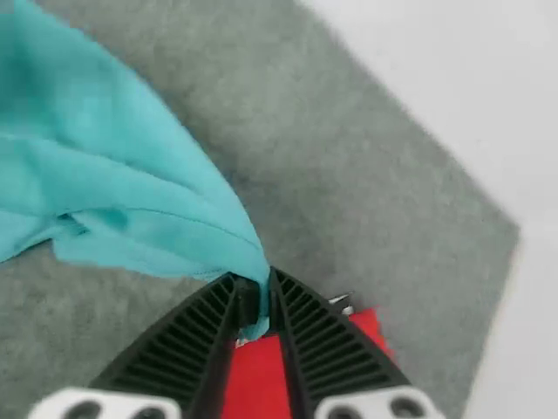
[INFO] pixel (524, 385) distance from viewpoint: 48cm
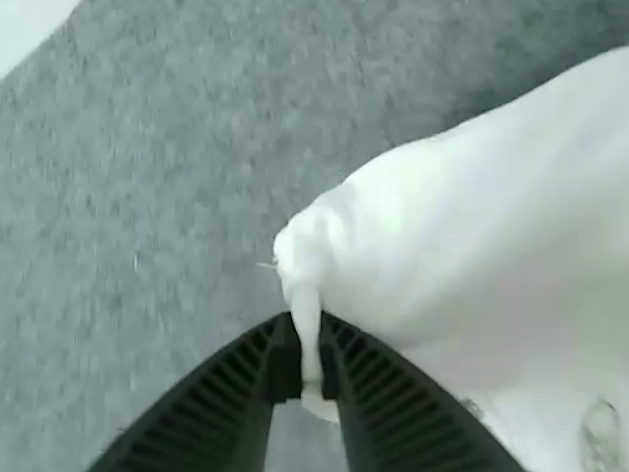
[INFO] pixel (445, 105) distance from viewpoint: 25cm
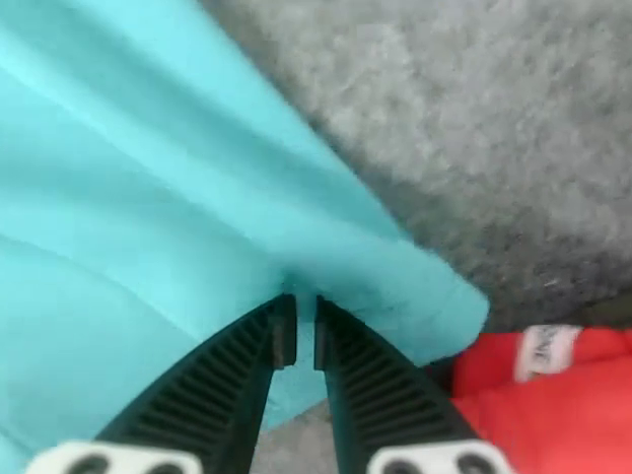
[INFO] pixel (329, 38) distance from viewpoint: 11cm
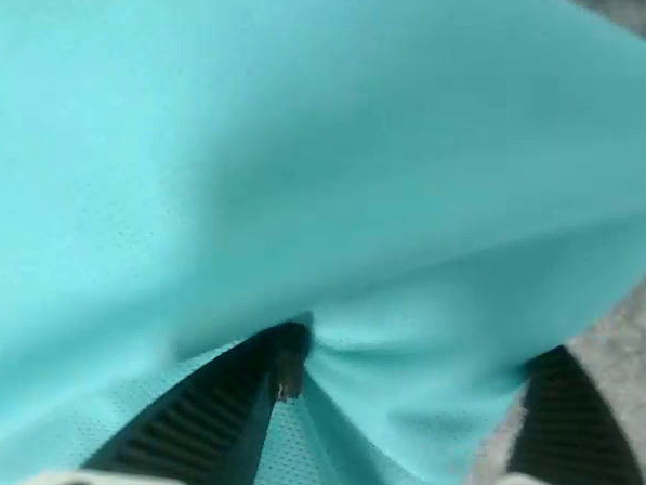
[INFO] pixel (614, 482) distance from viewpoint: 7cm
